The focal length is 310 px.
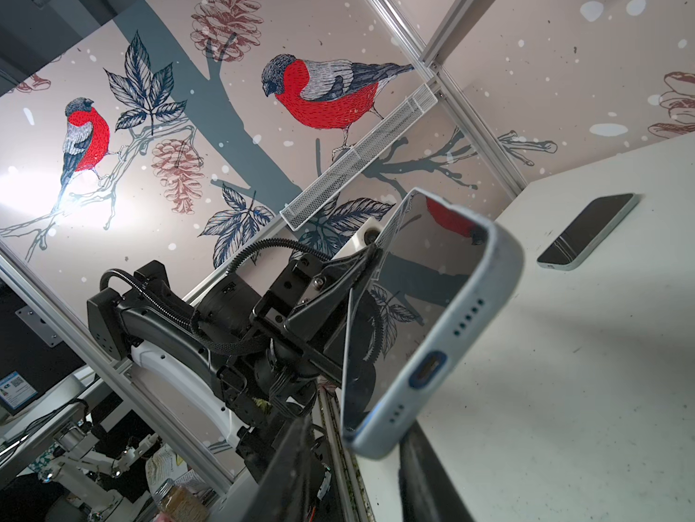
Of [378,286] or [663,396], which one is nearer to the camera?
[378,286]

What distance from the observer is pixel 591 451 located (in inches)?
10.32

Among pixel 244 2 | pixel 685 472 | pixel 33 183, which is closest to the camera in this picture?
pixel 685 472

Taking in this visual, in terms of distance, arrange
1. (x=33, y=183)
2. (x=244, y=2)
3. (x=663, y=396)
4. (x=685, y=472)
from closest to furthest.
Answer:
(x=685, y=472), (x=663, y=396), (x=33, y=183), (x=244, y=2)

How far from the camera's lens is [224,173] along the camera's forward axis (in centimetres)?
76.4

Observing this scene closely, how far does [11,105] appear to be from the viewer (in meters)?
0.687

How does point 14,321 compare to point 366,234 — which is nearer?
point 366,234

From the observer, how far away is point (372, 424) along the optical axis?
0.084m

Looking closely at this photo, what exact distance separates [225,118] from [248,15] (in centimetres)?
24.6

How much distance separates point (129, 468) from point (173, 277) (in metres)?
0.768

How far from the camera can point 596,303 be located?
37.0 cm

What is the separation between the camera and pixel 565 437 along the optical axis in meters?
0.285

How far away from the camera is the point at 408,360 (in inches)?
3.17

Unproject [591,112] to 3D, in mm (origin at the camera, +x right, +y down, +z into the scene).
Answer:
(475, -272, 595)

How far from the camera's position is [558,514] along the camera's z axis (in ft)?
0.812

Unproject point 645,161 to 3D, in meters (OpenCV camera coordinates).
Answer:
(0.494, -0.155, 0.506)

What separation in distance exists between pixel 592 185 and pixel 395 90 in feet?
1.669

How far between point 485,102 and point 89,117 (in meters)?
0.936

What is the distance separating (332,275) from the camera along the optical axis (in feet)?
0.819

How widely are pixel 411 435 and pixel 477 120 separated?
0.908 meters

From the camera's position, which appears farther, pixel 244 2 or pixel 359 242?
pixel 244 2

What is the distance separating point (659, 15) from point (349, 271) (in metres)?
0.611

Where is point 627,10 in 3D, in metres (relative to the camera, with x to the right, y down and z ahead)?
(0.428, -0.358, 0.460)
